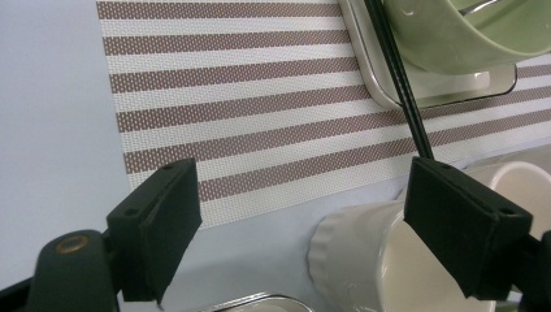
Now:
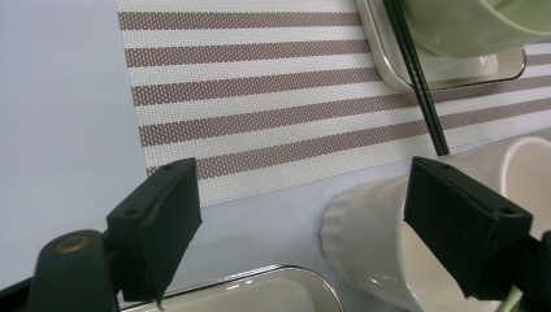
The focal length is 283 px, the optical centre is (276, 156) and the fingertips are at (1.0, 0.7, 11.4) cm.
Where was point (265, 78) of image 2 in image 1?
[252, 100]
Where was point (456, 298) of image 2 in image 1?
out of view
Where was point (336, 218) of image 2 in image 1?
[322, 244]
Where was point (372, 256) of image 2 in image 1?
[354, 287]
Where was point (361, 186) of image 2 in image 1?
[348, 210]
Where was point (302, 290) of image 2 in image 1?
out of view
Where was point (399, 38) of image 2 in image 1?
[387, 56]
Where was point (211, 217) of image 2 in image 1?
[198, 242]
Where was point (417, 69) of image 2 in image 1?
[406, 88]
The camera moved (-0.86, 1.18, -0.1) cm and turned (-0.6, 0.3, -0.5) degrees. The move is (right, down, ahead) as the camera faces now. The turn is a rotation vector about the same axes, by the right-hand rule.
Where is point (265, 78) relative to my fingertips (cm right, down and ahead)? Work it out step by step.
Same point in image 1: (252, 100)
Lens distortion: small
Without the rotation = (252, 100) rotated by (0.6, -0.3, 0.5) degrees = (251, 97)
Shift in y = 97 - 78 = 19 px
Pixels from centre = 97 - 156 = -59 px
Depth = (focal length · move down - pixels from centre · move ahead) / shift = (283 · 1.18 - (-59) · (-0.1)) / 19 = (333.94 - 5.9) / 19 = 328.04 / 19 = 17.3 cm
Right of the camera = (x - centre x) · depth / focal length = (265 - 276) · 17.3 / 283 = -0.7 cm
Down from the camera = (y - centre y) · depth / focal length = (78 - 156) · 17.3 / 283 = -4.8 cm
From the fingertips = (right, down, depth) - fingertips = (-0.7, -4.8, 17.3) - (1.0, 0.7, 11.4) = (-1.7, -5.5, 5.9) cm
Between the fingers? no
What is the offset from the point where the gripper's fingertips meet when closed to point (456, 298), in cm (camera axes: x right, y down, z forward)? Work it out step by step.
Same point in image 1: out of view, so can't triangulate
Depth ≈ 12.2 cm
Right of the camera ≈ 7.9 cm
Down from the camera ≈ 6.2 cm
From the fingertips = (right, down, depth) - fingertips = (7.9, 6.2, 12.2) - (1.0, 0.7, 11.4) = (6.9, 5.5, 0.8) cm
Between the fingers? no
